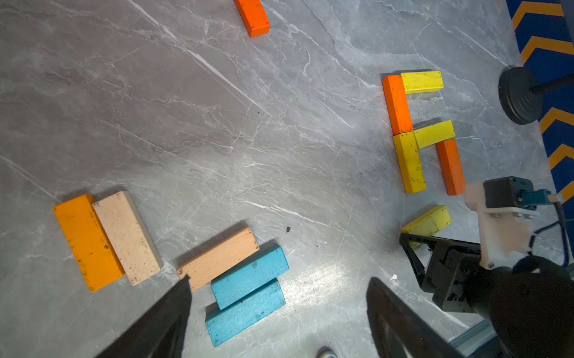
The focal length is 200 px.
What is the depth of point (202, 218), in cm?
24.1
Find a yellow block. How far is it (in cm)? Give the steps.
Position in the image: (405, 142)
Opposite edges: (403, 133), (416, 192)
Apparent size = √((416 − 403)² + (192 − 133)²) = 60 px
Real size ≈ 9.1 cm
Depth = focal length × real size / apparent size = 200 × 9.1 / 60 = 30.3 cm
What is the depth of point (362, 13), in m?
0.339
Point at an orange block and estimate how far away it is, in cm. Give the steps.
Position in the image: (393, 87)
Opposite edges: (391, 75), (403, 132)
Apparent size = √((403 − 391)² + (132 − 75)²) = 58 px
Real size ≈ 8.9 cm
Depth = focal length × real size / apparent size = 200 × 8.9 / 58 = 30.7 cm
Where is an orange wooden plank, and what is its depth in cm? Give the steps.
Position in the image: (98, 262)
Opposite edges: (71, 199), (109, 283)
Apparent size = √((109 − 71)² + (283 − 199)²) = 92 px
Real size ≈ 8.6 cm
Depth = focal length × real size / apparent size = 200 × 8.6 / 92 = 18.7 cm
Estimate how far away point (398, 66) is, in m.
0.350
